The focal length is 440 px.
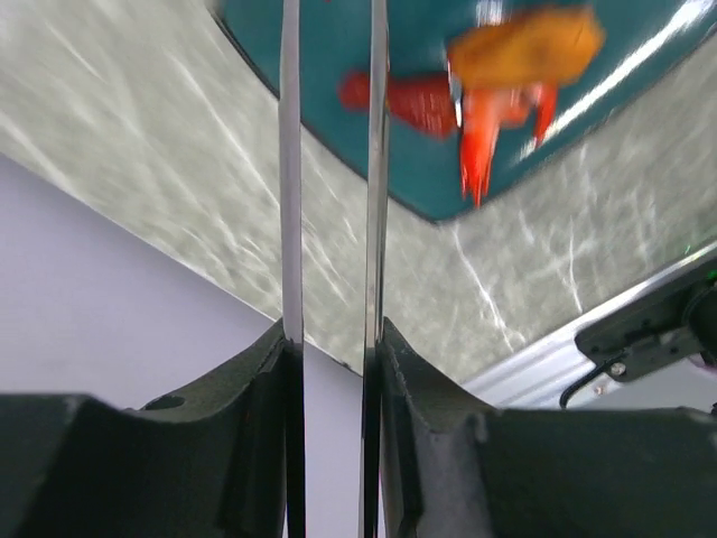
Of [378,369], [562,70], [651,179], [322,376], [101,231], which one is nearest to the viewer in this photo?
[378,369]

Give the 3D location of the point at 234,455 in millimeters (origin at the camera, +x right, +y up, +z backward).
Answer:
(-18, -27, -63)

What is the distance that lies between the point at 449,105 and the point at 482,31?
3.5 cm

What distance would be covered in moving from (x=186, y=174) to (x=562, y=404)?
1.173 feet

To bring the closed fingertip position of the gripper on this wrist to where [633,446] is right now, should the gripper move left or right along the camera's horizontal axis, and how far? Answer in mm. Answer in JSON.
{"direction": "right", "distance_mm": 26}

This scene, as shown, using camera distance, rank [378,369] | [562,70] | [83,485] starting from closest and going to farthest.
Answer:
[83,485]
[378,369]
[562,70]

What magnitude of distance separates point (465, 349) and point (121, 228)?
0.927 ft

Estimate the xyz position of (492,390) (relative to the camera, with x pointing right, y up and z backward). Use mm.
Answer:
(121, -106, -390)

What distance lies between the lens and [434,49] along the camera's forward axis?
0.214 meters

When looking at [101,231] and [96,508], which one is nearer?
[96,508]

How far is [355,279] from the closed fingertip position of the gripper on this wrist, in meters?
0.178

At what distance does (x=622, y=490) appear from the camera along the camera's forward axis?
30mm

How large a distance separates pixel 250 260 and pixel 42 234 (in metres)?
0.144

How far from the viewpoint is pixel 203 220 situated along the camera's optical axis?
0.307m

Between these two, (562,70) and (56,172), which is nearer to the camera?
(562,70)

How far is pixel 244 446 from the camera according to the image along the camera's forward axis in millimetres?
69

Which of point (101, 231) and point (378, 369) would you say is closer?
point (378, 369)

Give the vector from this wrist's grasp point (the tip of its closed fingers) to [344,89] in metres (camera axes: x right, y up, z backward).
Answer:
(0.000, 0.109, -0.070)

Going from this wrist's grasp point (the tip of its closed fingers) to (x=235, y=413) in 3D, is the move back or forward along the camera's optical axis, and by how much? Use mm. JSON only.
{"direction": "back", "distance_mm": 80}

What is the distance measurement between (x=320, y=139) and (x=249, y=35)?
0.200 ft

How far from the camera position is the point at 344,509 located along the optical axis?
352 mm

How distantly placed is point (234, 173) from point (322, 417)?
22.2 centimetres

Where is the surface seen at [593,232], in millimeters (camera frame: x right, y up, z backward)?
(154, 26, -284)

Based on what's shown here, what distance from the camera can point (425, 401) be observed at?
0.076 m

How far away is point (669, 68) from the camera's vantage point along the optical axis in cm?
20.3

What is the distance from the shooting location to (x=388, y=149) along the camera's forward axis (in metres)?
0.239

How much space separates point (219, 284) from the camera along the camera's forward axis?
0.343 meters
